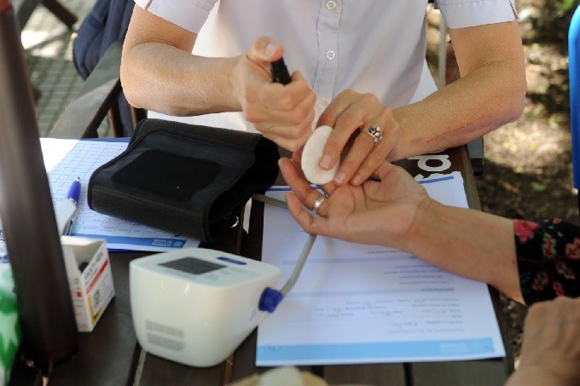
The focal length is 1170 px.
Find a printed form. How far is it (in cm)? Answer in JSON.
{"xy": [372, 300], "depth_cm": 105.4}
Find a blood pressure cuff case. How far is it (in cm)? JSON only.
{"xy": [183, 177], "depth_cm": 113.3}
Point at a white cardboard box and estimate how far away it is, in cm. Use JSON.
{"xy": [88, 279], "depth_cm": 101.3}
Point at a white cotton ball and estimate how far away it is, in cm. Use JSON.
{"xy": [316, 156], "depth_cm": 113.4}
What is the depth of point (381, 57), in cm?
147.6
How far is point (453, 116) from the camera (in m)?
1.299
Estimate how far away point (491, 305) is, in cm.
104.6
